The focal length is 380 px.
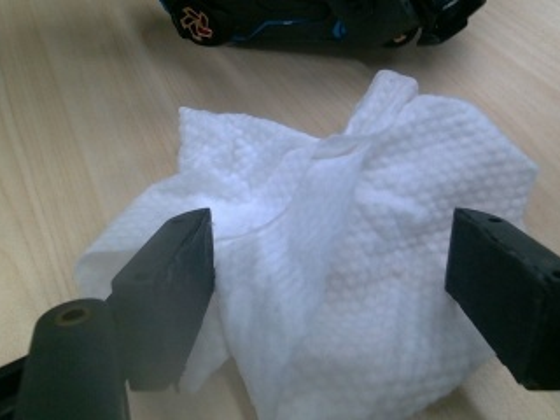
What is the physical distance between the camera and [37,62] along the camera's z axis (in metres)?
0.19

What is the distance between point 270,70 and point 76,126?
8.7 centimetres

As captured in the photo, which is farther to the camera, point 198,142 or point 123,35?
point 123,35

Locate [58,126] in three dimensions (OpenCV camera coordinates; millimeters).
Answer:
(-94, -35, 166)

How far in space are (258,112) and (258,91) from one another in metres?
0.01

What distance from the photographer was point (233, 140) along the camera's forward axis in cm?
12.9

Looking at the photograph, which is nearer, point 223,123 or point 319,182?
point 319,182

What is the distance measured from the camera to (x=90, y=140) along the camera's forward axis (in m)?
0.16

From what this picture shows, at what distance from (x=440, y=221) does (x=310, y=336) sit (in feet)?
0.15

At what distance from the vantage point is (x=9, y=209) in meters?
0.14

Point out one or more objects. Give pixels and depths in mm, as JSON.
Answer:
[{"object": "crumpled white wipe", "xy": [322, 254], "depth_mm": 95}]

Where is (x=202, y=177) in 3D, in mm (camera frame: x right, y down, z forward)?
(-24, -10, 120)

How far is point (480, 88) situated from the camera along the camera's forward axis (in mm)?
158

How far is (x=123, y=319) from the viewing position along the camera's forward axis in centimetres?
6.5

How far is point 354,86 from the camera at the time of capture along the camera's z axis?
16.4 centimetres

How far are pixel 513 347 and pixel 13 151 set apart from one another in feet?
0.60

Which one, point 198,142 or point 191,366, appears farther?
point 198,142

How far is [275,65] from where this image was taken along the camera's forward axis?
176mm
